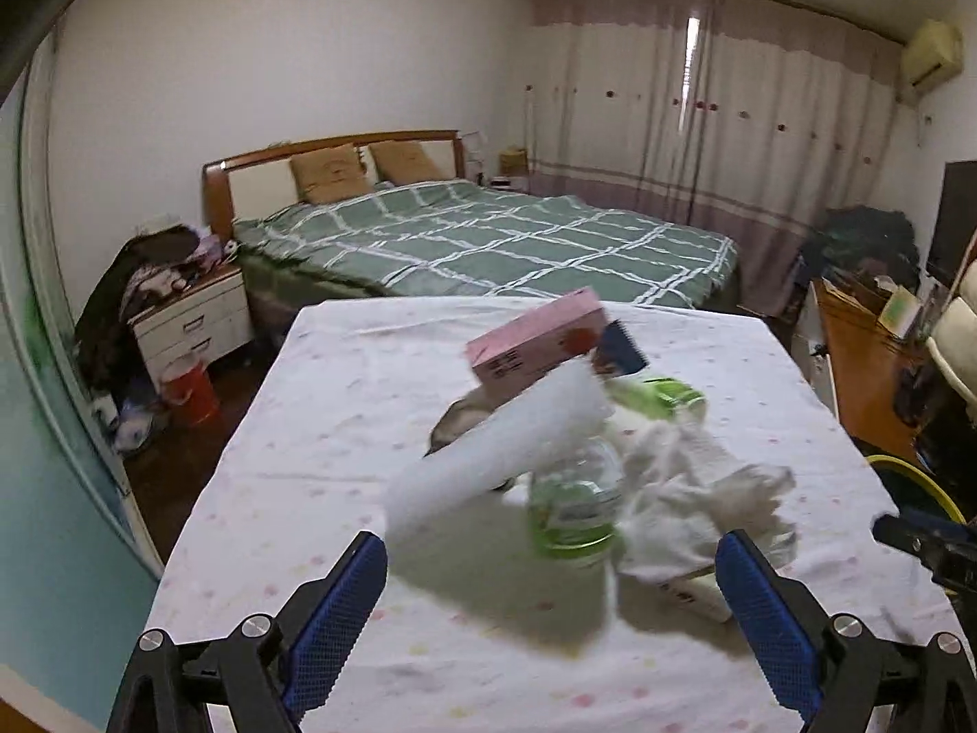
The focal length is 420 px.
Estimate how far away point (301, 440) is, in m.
0.32
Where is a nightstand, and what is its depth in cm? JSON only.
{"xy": [207, 319], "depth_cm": 140.4}
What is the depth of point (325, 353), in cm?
43.2
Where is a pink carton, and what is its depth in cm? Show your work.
Location: (521, 350)
Endpoints: (477, 376), (603, 310)
Size in pixels = √((603 − 477)² + (376 − 310)²) = 142 px
Actual size ≈ 12.1 cm
Depth = focal length × actual size ÷ size in pixels = 420 × 12.1 ÷ 142 = 35.8 cm
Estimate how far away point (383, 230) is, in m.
1.61
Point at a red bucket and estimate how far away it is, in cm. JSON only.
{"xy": [185, 382], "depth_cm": 123.0}
